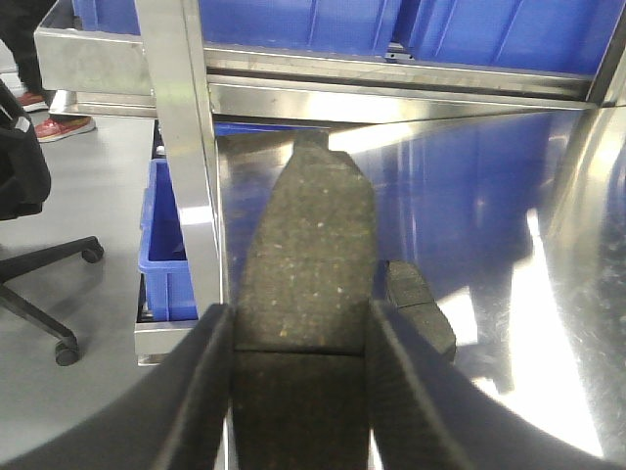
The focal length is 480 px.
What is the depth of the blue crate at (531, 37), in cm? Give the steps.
True size ≈ 29.9 cm
Edge pixels: (397, 37), (609, 37)
Size in the image = 609 - 397 = 212 px
Distance from the camera = focal length · true size / size in the image = 480 · 29.9 / 212 = 67.7 cm
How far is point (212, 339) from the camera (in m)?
0.096
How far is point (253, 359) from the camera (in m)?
0.107
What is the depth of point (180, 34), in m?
0.528
